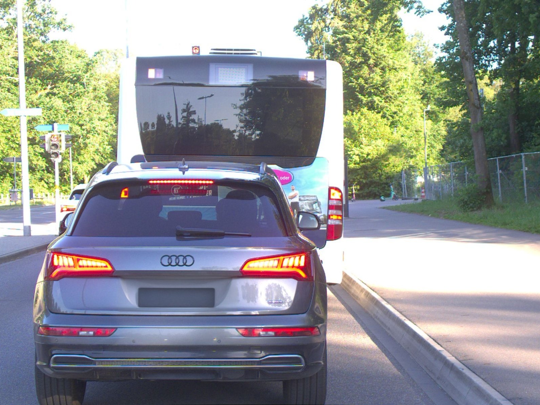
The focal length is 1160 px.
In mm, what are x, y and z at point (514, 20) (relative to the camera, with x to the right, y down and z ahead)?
(9633, -7120, 45666)

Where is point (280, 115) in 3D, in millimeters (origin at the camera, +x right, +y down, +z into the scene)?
(113, -945, 12589)

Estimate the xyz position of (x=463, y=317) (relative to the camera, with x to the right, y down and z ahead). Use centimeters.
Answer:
(191, 112, 1147)

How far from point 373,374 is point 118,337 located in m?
3.07

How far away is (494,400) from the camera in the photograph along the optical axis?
290 inches

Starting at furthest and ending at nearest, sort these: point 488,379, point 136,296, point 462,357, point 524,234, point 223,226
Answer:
point 524,234, point 462,357, point 488,379, point 223,226, point 136,296

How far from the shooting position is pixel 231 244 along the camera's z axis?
6.89 metres

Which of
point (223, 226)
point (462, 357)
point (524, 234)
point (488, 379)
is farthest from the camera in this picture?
point (524, 234)

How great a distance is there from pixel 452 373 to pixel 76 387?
293 cm

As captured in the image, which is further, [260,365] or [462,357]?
[462,357]

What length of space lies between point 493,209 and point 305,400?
3242cm

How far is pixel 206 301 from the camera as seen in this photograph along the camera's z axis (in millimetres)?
6818

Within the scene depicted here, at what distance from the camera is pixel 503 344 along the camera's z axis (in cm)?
953

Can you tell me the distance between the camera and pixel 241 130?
41.2ft

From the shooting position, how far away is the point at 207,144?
12.6 m

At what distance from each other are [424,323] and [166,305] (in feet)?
15.5

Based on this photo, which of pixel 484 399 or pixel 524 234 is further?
pixel 524 234

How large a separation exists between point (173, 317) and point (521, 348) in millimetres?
3574

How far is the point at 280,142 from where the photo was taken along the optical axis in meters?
12.6

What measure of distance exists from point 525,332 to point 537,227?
17718 millimetres

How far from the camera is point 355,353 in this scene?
34.0ft

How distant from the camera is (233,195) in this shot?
710cm
